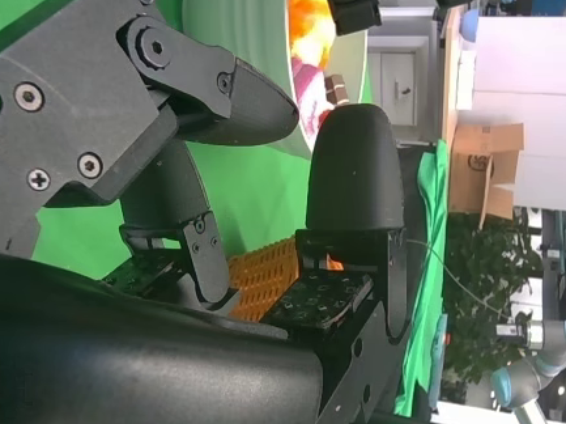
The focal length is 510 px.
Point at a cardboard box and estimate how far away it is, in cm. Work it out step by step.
Location: (484, 151)
Edge pixels: (483, 224), (488, 126)
Size in pixels = √((488 - 483)² + (224 - 126)²) = 98 px
True size ≈ 51.9 cm
Depth = focal length · true size / size in pixels = 510 · 51.9 / 98 = 270.1 cm
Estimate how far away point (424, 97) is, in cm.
245.7
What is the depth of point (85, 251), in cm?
28.3
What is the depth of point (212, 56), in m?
0.093
